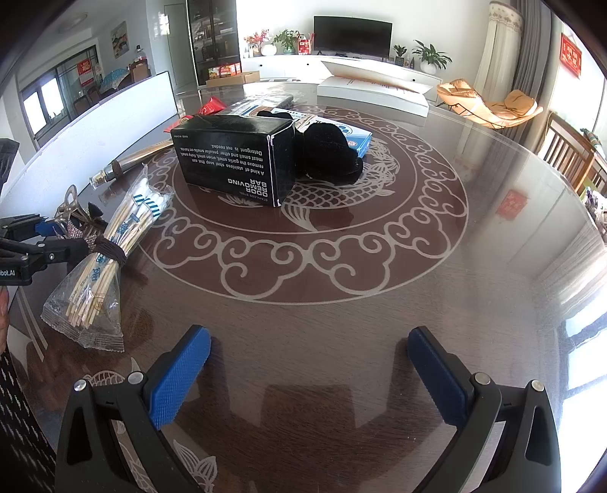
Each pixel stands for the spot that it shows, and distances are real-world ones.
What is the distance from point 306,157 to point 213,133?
7.1cm

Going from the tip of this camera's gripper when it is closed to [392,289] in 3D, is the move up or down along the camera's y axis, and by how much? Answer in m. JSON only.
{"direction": "up", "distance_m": 0.019}

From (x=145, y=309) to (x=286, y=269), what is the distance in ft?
0.319

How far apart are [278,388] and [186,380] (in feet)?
0.146

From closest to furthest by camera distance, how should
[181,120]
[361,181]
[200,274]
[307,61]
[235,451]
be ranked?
1. [235,451]
2. [200,274]
3. [361,181]
4. [181,120]
5. [307,61]

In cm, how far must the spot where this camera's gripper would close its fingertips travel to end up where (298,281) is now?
2.6

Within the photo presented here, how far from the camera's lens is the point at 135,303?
0.123 metres

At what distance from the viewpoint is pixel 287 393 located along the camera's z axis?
0.326ft

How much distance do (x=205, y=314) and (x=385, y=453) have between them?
0.123 m

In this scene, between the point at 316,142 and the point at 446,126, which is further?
the point at 446,126

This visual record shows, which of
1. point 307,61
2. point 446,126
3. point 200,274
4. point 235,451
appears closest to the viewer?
point 235,451

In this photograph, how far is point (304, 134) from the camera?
6.06 inches

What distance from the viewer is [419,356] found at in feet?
0.307

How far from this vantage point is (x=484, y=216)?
0.173 metres

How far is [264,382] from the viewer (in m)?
0.102

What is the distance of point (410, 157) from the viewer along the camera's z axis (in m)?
0.223

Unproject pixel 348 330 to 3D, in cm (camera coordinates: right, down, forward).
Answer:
(2.2, 3.7, 11.8)

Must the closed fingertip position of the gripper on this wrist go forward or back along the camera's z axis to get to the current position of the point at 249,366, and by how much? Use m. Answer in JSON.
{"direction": "back", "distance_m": 0.023}

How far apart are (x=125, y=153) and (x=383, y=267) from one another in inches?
16.20

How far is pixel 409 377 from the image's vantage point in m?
0.102

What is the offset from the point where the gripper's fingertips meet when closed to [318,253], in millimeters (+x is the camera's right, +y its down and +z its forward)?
(6, -41, 18)

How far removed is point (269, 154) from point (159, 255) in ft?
0.347

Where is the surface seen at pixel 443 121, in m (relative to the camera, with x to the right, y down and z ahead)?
(0.254, -0.261, 0.325)

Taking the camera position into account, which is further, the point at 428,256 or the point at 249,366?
the point at 428,256

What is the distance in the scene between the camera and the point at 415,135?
0.865 ft

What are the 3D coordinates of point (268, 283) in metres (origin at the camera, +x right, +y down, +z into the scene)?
(-0.023, 0.013, 0.134)

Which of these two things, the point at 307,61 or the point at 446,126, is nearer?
the point at 446,126
